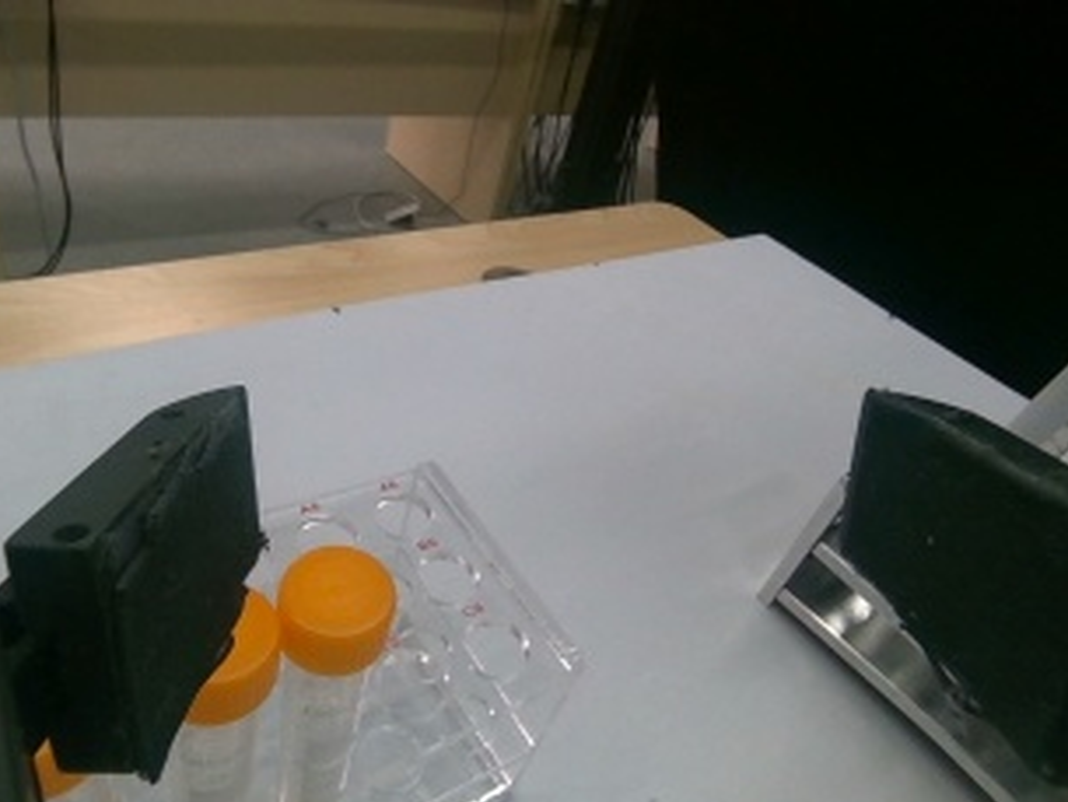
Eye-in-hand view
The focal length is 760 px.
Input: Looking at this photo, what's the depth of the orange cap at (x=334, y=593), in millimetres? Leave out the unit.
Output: 133
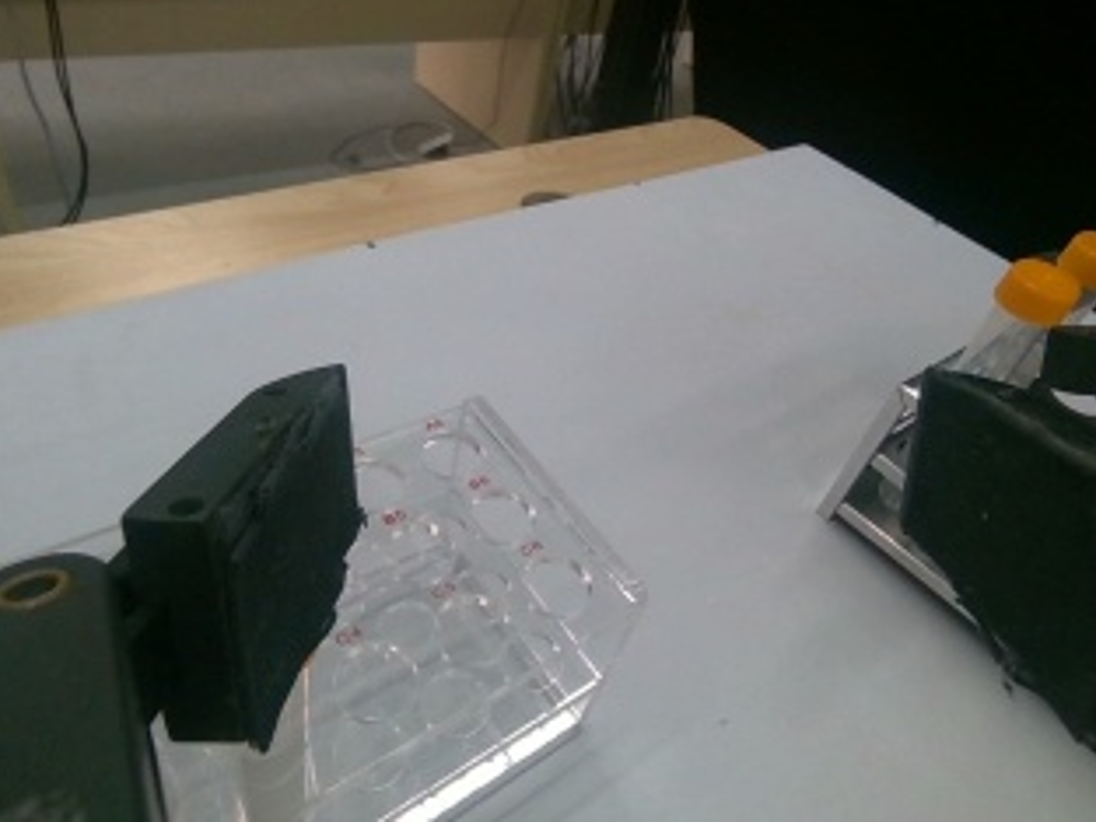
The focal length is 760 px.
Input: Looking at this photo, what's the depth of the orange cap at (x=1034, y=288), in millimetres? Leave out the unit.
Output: 227
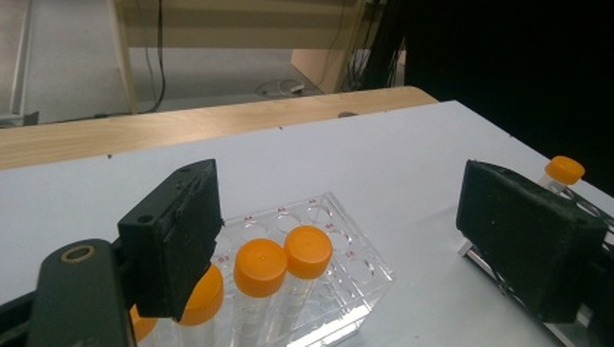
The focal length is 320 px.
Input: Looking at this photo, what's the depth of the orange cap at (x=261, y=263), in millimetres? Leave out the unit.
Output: 123
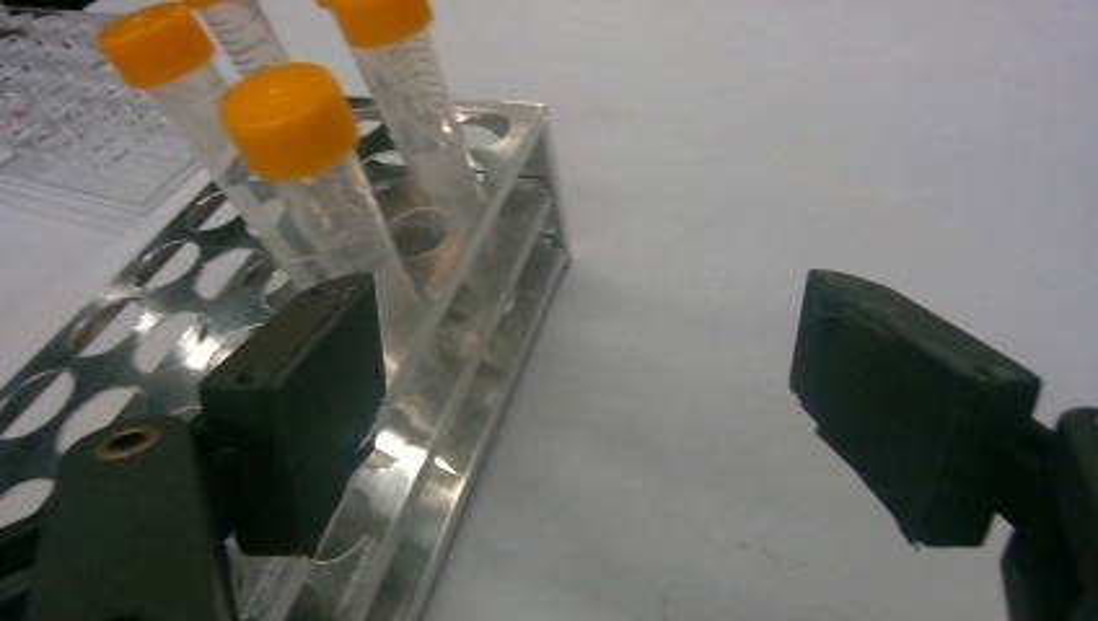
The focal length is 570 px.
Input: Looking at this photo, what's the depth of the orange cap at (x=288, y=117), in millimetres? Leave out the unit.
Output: 93
